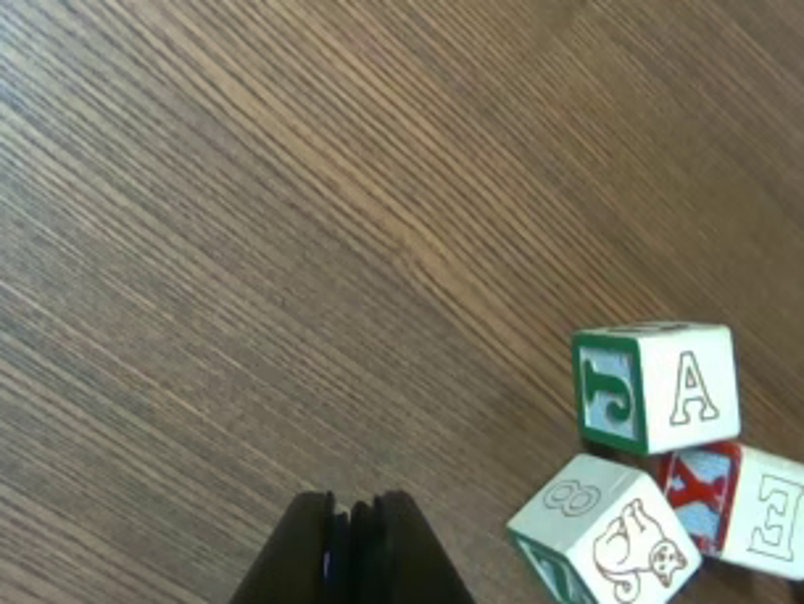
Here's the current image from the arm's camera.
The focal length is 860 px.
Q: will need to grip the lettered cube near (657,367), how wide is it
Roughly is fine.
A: 4 centimetres
